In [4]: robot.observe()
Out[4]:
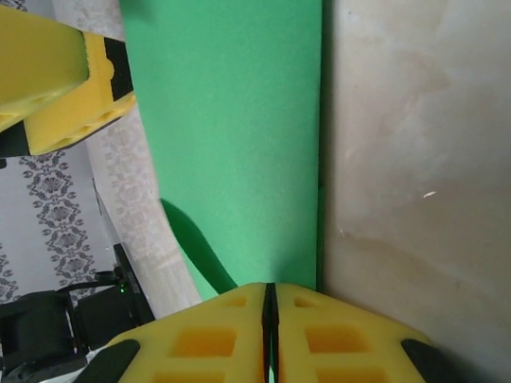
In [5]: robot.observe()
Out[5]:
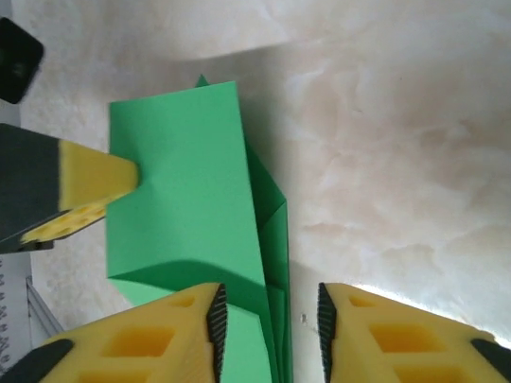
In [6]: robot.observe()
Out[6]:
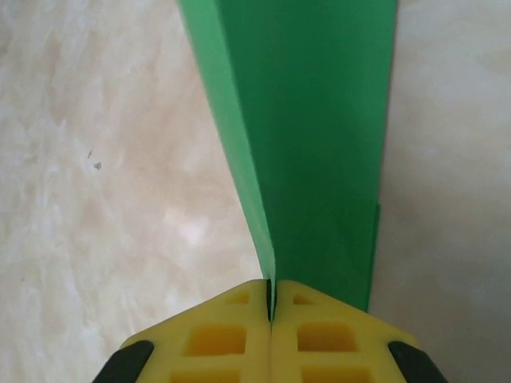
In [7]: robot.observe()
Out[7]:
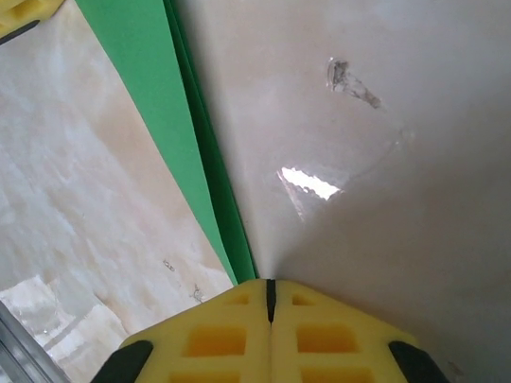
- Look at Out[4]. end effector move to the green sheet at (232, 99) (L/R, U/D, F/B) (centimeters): left by 1.0, then up by 4.6, then forward by 2.0
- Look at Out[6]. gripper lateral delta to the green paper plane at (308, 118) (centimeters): right by 1.1
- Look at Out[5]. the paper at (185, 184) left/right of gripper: left
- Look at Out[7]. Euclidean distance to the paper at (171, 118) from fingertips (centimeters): 5.4
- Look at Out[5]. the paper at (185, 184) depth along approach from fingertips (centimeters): 9.2
